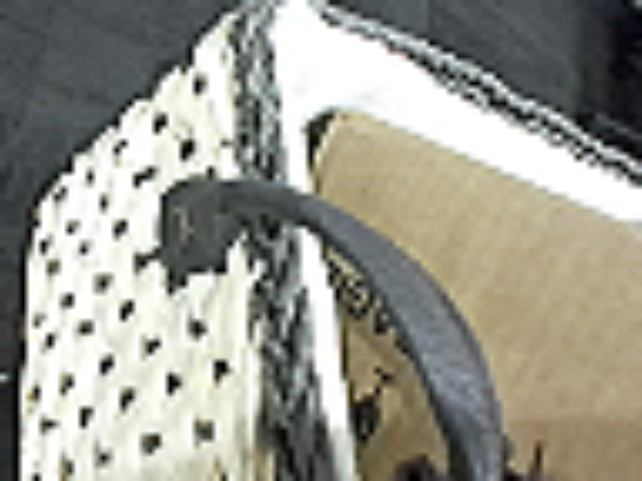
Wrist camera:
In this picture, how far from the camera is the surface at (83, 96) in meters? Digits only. 0.88
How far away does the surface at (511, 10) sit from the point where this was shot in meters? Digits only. 1.69
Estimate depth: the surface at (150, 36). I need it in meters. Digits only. 0.96
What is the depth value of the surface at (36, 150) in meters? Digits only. 0.83
